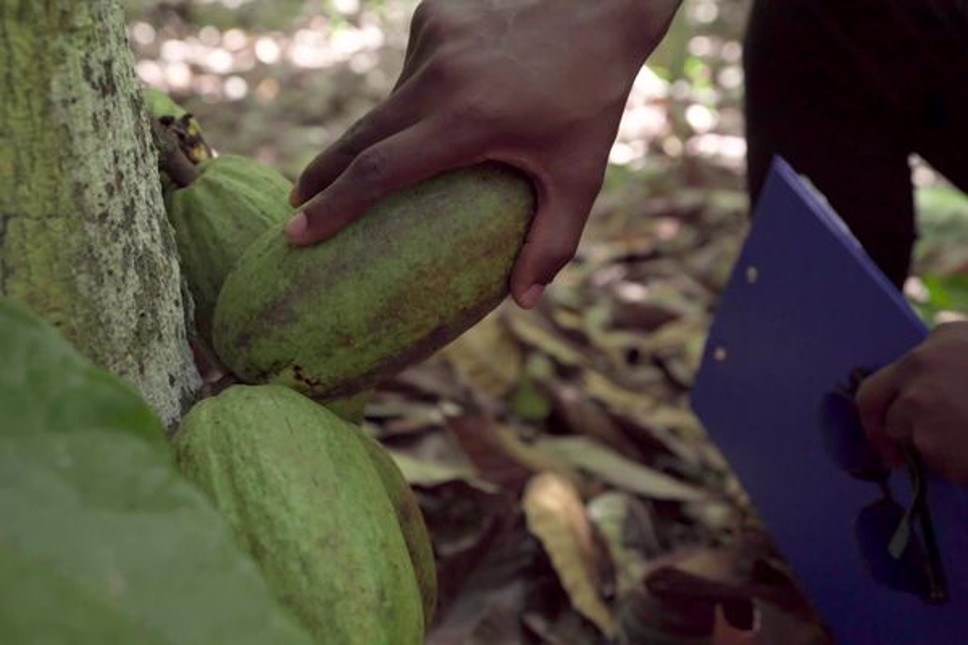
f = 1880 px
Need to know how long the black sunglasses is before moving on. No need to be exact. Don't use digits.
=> Thirteen centimetres
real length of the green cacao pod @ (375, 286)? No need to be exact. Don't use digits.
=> Sixteen centimetres
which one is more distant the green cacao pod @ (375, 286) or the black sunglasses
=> The black sunglasses
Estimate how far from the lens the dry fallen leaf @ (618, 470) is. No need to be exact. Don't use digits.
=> One hundred forty-three centimetres
